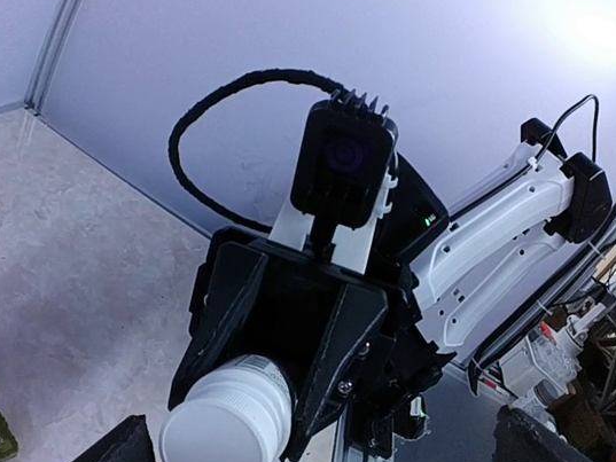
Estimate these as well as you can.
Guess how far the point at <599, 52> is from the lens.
Its depth is about 48.2 cm.

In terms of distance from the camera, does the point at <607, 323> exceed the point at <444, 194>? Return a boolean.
True

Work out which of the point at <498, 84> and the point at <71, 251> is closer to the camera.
The nearer one is the point at <71, 251>.

